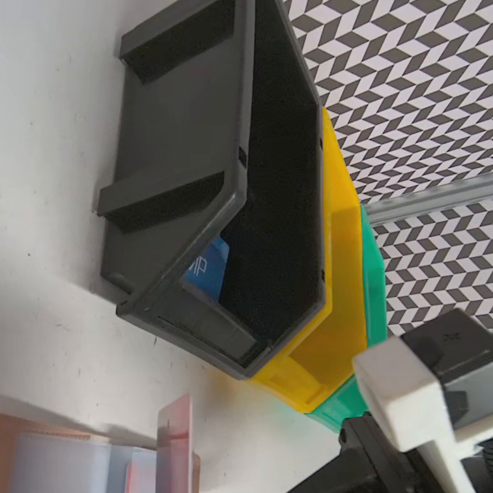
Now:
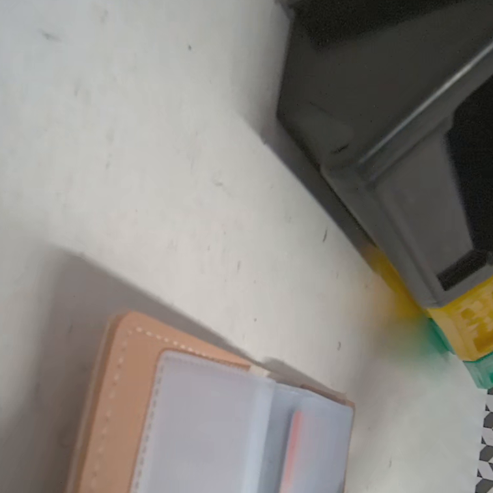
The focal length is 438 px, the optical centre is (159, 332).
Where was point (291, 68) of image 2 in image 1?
[106, 247]
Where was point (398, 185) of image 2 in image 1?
[166, 317]
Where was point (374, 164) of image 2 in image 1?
[142, 310]
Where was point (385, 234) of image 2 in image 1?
[174, 342]
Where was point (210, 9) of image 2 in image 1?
[42, 229]
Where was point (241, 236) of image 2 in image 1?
[79, 353]
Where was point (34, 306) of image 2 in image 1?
out of view
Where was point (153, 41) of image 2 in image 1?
[3, 257]
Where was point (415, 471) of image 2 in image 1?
out of view
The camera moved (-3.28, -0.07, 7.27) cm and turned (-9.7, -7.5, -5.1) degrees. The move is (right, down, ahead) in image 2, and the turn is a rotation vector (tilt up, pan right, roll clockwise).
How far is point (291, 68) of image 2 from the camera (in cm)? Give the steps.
Same point in image 1: (106, 247)
Lens distortion: small, but non-square pixels can throw off triangulation
Estimated depth ≈ 13.2 cm
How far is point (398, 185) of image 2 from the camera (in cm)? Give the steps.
Same point in image 1: (166, 317)
Lens distortion: small, but non-square pixels can throw off triangulation
Estimated depth ≈ 11.6 cm
